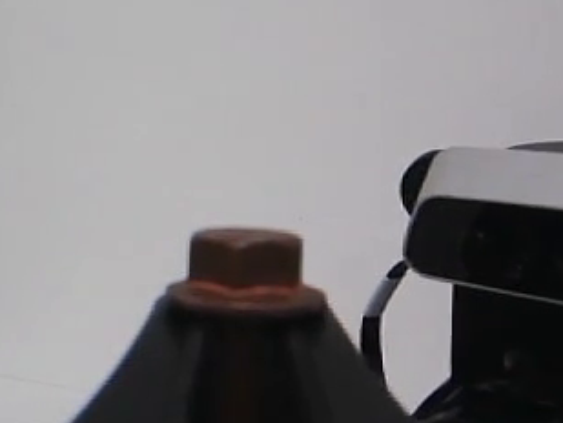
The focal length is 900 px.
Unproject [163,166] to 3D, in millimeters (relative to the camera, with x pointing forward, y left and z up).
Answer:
(744, 99, 37)

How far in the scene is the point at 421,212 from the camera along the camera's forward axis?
7.42 inches

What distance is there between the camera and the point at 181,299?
0.352ft

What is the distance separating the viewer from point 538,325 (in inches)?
7.92

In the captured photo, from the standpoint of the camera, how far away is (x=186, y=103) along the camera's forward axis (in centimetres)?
72.2

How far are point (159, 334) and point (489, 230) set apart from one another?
9.3 centimetres

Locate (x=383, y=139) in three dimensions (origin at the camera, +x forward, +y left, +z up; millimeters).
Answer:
(683, -77, 55)

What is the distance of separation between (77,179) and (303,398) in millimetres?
700

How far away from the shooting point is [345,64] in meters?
0.676

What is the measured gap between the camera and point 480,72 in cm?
64.6

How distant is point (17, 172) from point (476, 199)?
2.189ft

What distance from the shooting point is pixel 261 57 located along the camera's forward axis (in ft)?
2.272

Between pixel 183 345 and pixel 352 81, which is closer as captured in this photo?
pixel 183 345

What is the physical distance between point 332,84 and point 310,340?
589 mm

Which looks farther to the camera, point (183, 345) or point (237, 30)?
point (237, 30)

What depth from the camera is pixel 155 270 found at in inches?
30.43

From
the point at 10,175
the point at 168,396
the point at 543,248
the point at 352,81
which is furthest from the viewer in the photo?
the point at 10,175

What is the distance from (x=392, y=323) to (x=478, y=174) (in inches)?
21.31

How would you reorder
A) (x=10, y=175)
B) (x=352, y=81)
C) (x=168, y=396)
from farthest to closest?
(x=10, y=175)
(x=352, y=81)
(x=168, y=396)

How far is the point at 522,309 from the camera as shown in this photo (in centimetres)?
20.1

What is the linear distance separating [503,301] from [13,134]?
0.648 metres

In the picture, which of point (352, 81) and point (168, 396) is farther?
point (352, 81)

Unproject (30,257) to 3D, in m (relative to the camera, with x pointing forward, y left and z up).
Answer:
(0.808, 0.227, -0.042)
